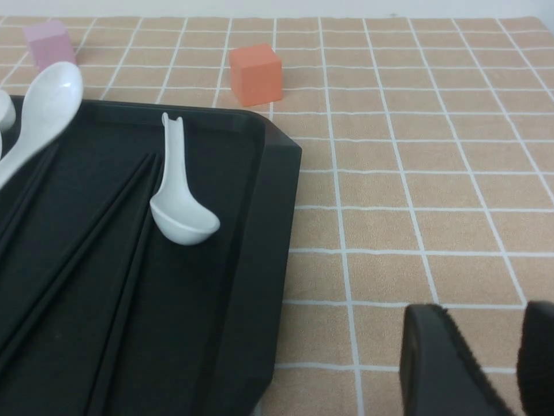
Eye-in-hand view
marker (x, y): can't see any marker
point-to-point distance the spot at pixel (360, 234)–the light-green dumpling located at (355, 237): not in the image
